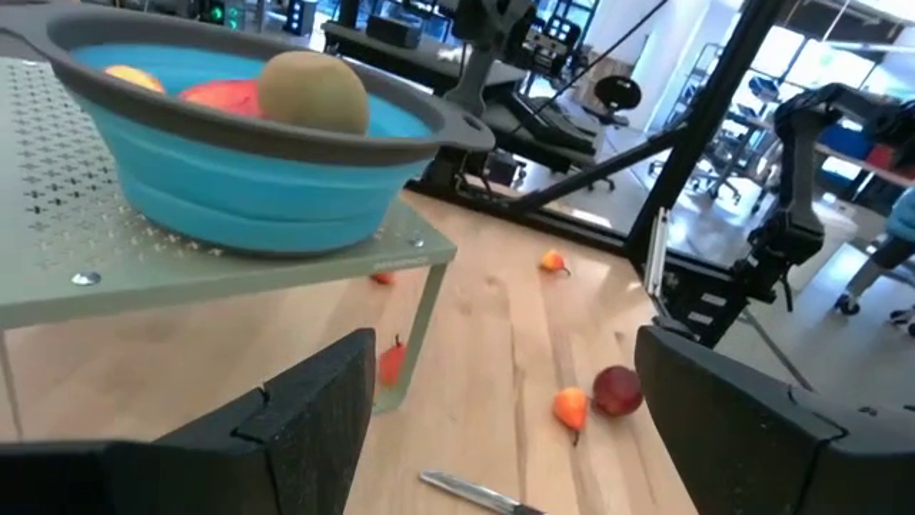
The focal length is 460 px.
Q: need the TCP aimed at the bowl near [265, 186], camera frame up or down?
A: Head up to aim at the bowl.
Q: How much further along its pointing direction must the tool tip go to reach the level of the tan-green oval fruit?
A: About 13.2cm.
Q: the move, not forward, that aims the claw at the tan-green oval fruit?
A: Shift it 8.0cm to the left and 5.5cm up.
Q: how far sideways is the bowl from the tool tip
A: Probably 9.2cm to the left.
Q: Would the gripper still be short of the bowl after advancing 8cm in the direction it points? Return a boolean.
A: true
